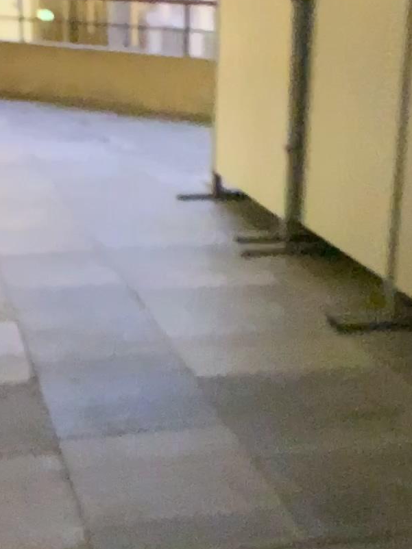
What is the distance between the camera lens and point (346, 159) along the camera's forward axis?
414 centimetres

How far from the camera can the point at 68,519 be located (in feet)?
7.75

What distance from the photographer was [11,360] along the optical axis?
131 inches

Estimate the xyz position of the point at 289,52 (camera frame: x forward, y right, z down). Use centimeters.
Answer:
(466, 35, -93)

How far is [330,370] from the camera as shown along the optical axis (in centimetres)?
331

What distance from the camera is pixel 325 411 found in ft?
9.84

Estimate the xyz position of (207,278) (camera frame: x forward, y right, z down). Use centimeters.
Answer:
(427, 1, 2)

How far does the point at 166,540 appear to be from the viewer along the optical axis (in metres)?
2.29

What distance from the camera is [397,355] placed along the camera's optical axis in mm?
3480

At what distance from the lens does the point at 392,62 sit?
370 centimetres

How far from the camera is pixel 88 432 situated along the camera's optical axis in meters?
2.82
